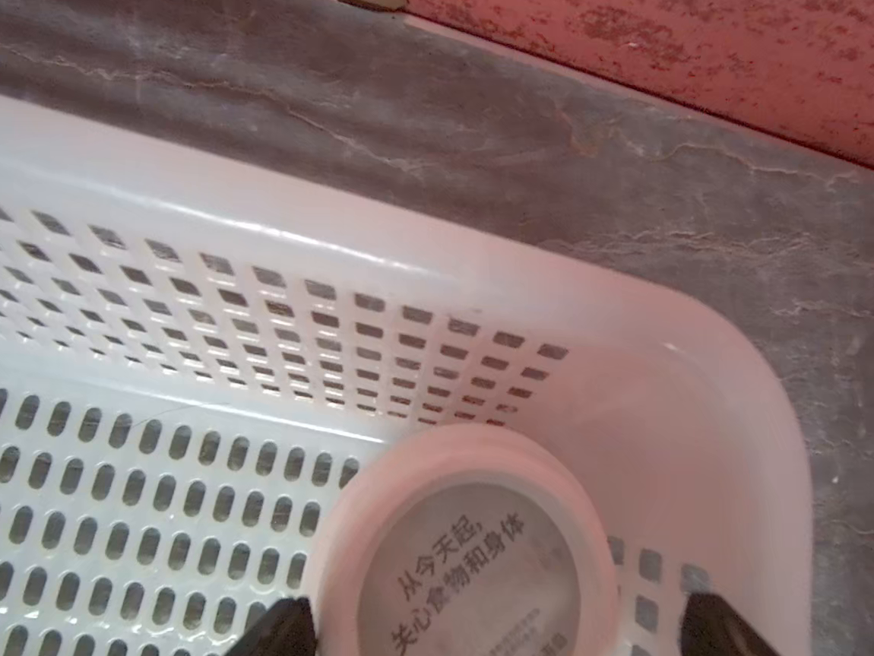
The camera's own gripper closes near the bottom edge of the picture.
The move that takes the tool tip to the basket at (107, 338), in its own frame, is 4.5 inches to the left, 0.8 inches up and 2.8 inches forward.
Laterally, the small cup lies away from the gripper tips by 0.3 inches to the left.
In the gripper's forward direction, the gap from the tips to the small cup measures 0.8 inches.
